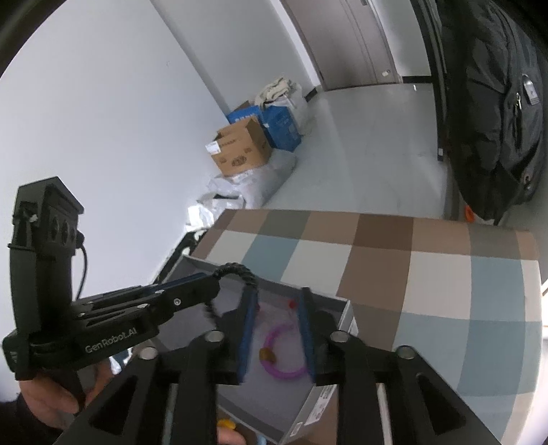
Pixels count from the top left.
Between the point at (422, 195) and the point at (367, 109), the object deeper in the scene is the point at (367, 109).
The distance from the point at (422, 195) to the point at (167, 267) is 116 centimeters.
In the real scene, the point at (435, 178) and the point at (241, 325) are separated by 97 centimeters, point to point.
